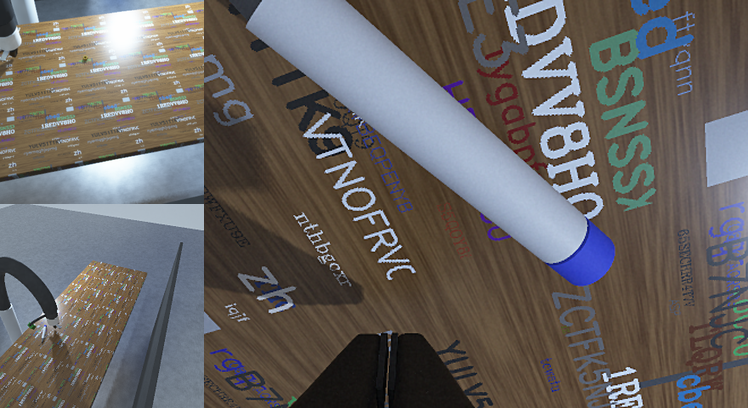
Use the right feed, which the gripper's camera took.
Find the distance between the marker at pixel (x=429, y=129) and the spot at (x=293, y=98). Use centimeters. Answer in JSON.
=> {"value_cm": 3}
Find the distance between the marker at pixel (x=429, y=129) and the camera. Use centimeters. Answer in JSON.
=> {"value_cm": 9}
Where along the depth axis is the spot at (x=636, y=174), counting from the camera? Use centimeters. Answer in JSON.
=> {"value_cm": 12}
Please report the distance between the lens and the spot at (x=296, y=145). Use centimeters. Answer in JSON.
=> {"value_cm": 11}
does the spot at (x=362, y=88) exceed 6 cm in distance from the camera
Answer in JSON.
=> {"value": true}
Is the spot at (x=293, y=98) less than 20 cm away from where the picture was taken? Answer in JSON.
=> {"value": true}
